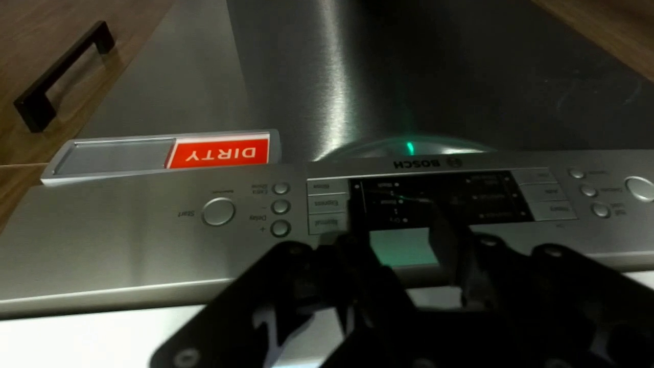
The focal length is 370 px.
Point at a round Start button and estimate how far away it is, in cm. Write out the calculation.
Position in the image: (218, 211)
Opposite edges: (203, 212), (234, 212)
Size in the image = 234 - 203 = 31 px
True size ≈ 2.1 cm
Depth = focal length * true size / size in the image = 370 * 2.1 / 31 = 25.1 cm
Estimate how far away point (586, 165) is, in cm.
27.9
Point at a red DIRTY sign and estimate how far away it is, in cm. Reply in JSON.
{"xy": [219, 153], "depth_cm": 29.5}
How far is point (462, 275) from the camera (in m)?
0.135
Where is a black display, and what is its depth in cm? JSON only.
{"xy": [409, 191], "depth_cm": 25.8}
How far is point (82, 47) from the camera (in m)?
0.424
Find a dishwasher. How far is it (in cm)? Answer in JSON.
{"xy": [128, 245], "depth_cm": 23.2}
